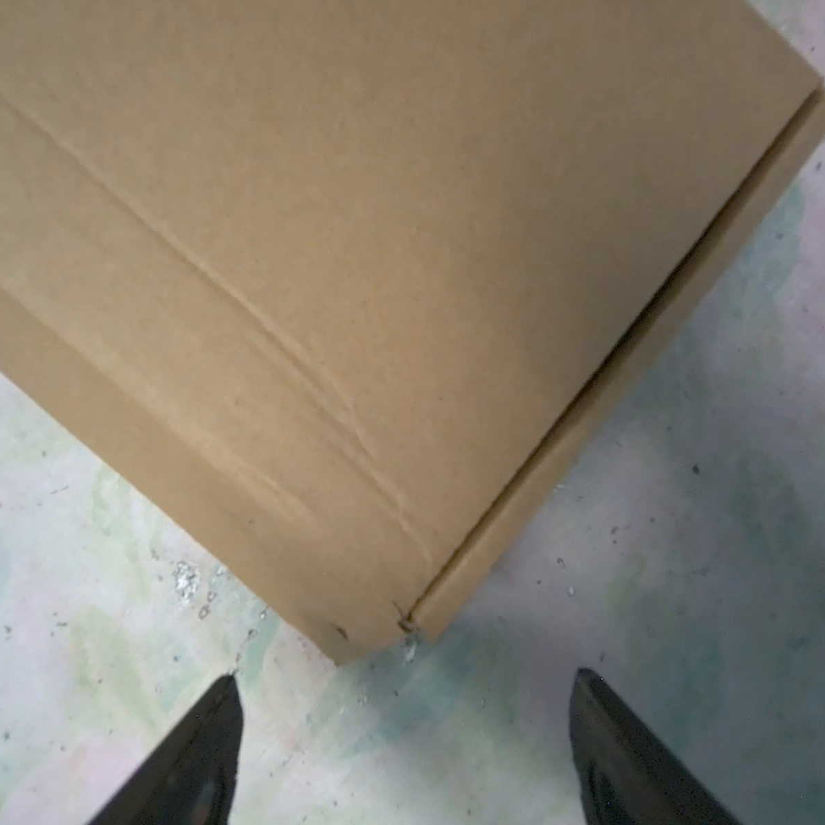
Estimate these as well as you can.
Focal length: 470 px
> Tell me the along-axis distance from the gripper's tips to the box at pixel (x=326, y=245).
36 mm.
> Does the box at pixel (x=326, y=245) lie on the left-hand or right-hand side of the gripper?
Left.
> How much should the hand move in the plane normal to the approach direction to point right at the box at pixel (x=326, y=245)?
Left by 13 mm, up by 77 mm.
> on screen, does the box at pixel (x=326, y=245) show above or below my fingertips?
Above.
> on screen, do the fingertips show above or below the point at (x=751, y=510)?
Below.
